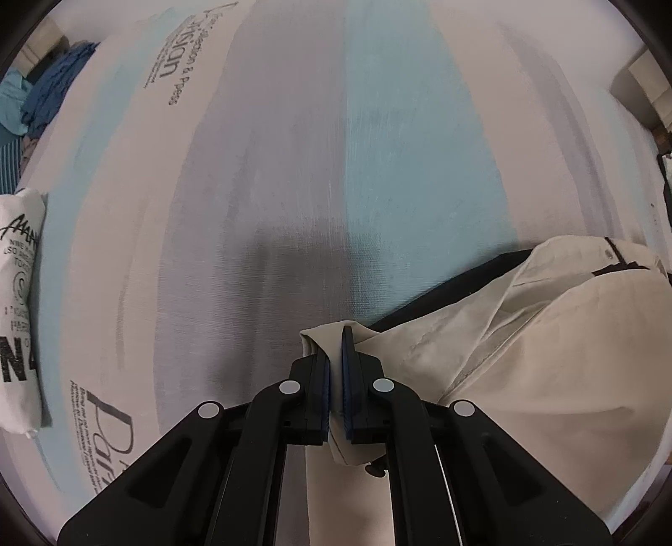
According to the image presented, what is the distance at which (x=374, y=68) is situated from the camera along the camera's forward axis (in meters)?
0.213

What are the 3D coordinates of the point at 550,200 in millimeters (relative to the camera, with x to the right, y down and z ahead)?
(219, -78, 189)

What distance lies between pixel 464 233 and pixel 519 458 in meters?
0.167

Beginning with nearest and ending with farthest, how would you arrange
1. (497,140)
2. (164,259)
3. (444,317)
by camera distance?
(444,317)
(164,259)
(497,140)

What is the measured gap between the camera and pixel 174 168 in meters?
0.181

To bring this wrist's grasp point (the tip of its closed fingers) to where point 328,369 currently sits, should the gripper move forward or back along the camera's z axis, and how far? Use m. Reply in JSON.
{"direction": "back", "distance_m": 0.036}

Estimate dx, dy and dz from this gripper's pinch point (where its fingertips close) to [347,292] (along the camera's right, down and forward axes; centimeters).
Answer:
(0.8, -2.5, 3.5)

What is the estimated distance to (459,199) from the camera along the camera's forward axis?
0.186 meters

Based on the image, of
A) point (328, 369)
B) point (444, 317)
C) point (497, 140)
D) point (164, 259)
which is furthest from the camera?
point (497, 140)

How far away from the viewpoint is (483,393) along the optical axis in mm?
135

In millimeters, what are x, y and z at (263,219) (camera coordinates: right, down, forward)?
(-51, -41, 176)

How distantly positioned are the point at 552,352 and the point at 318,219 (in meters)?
0.208

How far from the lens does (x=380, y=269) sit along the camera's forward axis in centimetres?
17.0

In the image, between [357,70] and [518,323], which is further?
[357,70]

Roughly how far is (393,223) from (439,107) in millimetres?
150

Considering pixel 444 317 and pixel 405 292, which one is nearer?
pixel 444 317

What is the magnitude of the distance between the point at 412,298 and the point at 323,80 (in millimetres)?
224

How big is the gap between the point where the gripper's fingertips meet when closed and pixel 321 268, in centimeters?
5.6

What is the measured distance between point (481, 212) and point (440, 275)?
0.071 m

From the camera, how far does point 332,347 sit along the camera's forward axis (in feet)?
0.366

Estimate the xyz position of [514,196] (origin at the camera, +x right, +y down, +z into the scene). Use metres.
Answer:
(0.164, -0.074, 0.189)

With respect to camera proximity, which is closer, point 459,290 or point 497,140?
point 459,290

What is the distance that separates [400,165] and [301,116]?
0.097 m

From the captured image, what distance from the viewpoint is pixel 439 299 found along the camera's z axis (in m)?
0.159

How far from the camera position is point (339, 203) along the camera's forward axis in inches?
7.10

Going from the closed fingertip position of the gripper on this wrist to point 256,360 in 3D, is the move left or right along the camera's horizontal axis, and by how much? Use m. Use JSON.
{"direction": "left", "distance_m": 0.050}

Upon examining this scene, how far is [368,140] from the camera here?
7.62 inches
